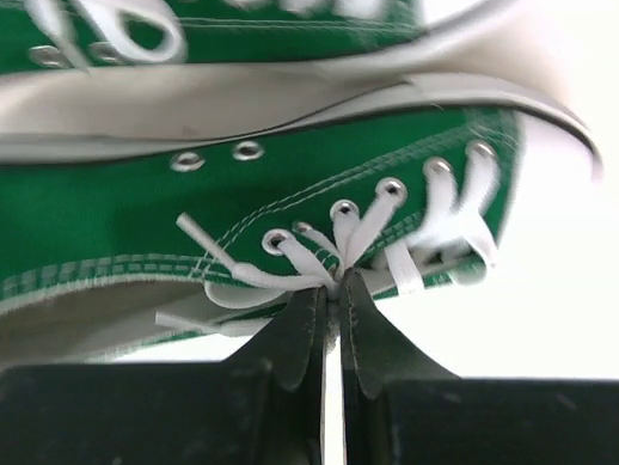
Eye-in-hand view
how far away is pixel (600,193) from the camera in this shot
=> 22.8 centimeters.
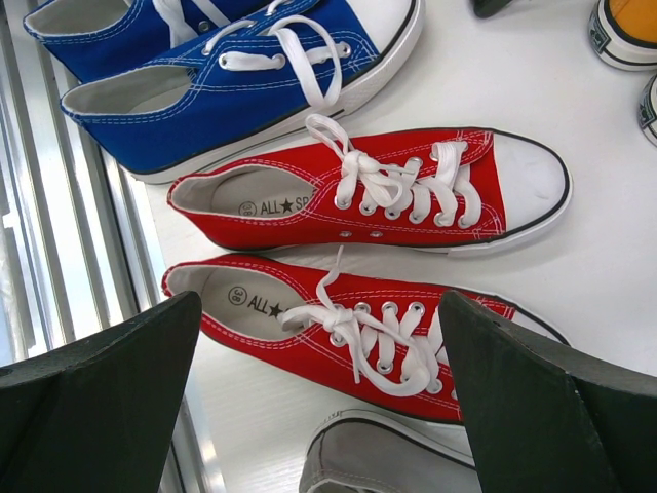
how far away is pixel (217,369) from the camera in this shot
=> 28.9 centimeters.
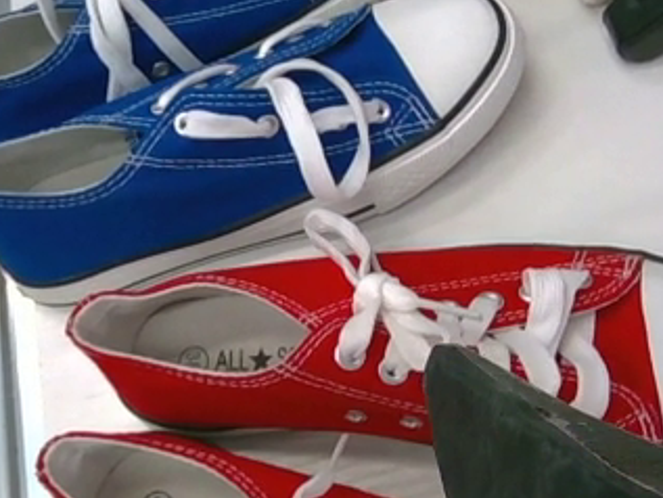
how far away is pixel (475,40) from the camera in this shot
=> 35.7 centimeters.
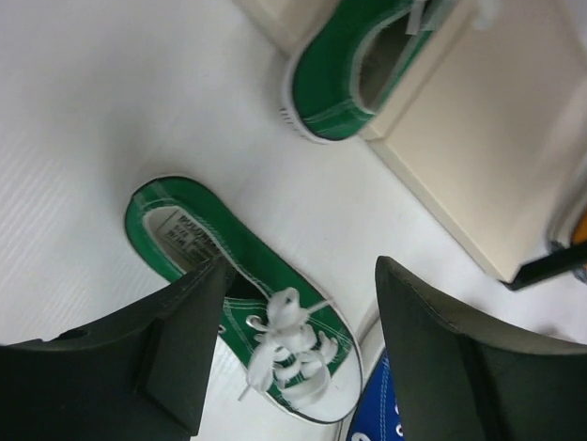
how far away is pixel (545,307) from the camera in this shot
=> 47.4 centimeters.
